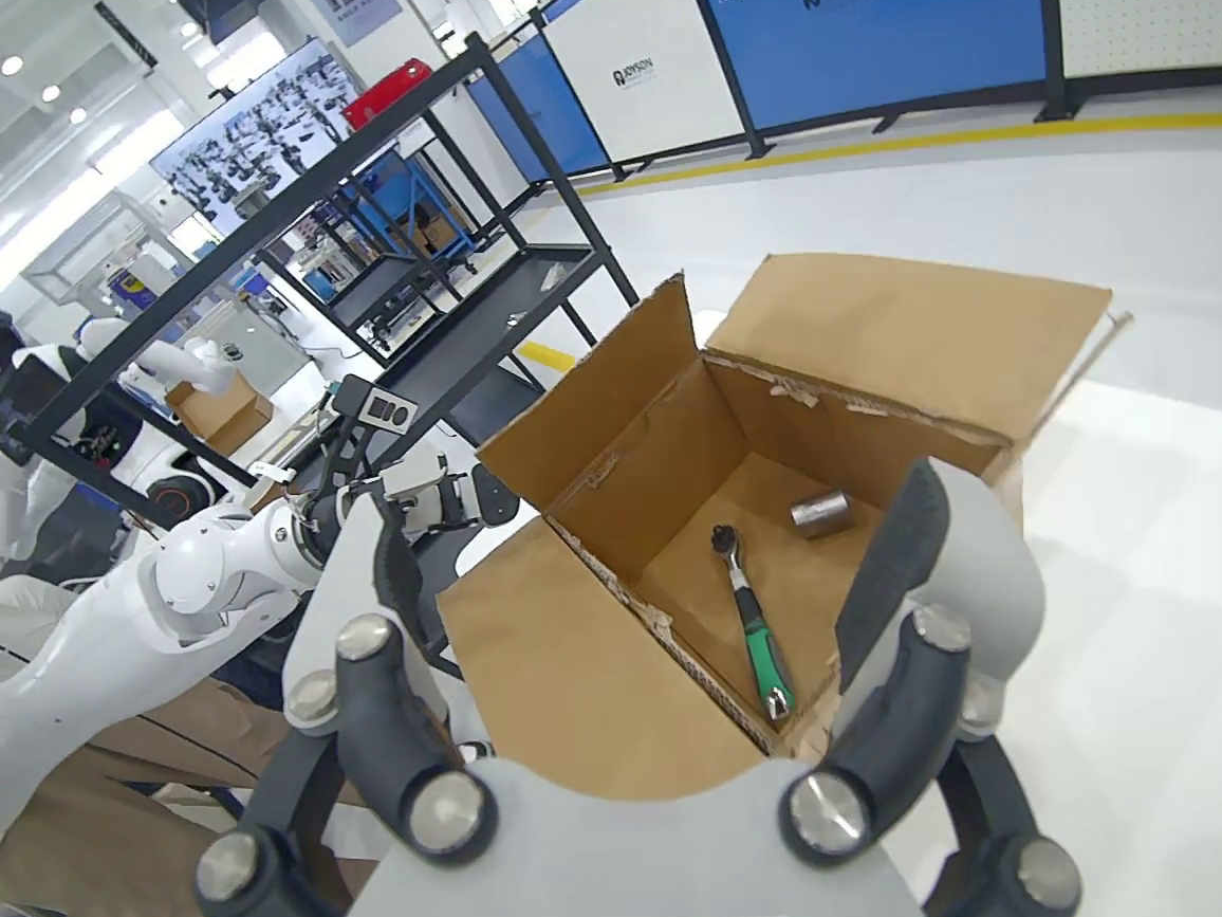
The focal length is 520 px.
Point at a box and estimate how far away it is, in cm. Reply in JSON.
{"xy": [598, 645], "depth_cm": 33.7}
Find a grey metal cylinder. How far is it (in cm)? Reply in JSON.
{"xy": [825, 513], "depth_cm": 47.0}
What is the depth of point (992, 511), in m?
0.081
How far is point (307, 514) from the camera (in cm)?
37.6
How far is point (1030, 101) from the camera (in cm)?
188.3
